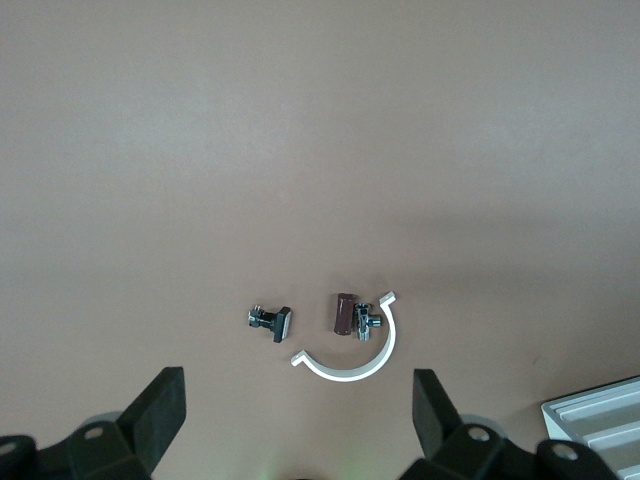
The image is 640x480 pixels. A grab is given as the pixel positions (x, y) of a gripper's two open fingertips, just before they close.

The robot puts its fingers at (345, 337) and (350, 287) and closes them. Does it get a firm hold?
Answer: Yes

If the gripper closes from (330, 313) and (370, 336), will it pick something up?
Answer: Yes

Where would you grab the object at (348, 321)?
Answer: [[329, 306], [375, 332]]

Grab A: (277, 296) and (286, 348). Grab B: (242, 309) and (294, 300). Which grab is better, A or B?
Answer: A

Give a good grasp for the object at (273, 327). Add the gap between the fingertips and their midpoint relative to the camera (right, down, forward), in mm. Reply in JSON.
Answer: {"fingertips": [[270, 305], [270, 342]], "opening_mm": 64, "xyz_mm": [-85, 129, 626]}

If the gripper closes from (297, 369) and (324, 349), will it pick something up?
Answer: Yes

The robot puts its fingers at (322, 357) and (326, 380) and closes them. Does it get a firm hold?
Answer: No

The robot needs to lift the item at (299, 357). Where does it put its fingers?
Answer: [[357, 358], [370, 378]]

